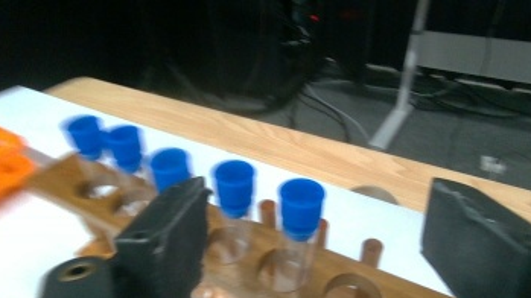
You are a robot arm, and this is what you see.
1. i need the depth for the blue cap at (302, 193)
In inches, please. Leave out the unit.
4.8
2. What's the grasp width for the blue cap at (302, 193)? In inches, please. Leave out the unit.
0.5
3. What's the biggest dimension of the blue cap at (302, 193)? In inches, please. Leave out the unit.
0.9
